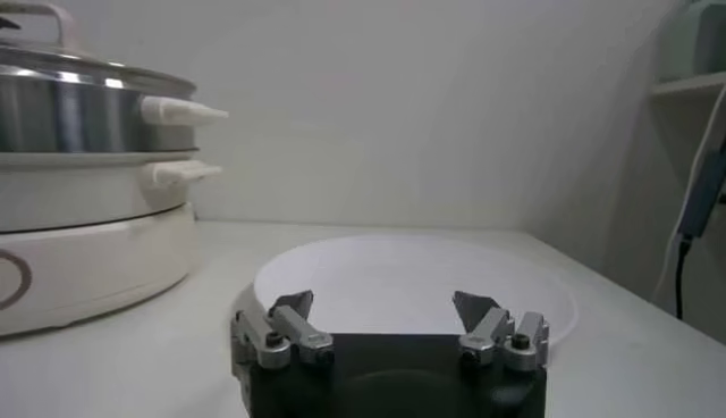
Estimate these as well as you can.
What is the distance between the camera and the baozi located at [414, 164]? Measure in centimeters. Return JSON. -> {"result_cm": null}
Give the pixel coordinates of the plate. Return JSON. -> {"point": [408, 278]}
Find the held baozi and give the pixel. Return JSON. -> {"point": null}
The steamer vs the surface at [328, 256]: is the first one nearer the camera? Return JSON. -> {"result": true}
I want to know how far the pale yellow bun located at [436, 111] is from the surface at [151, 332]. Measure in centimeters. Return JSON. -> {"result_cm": null}
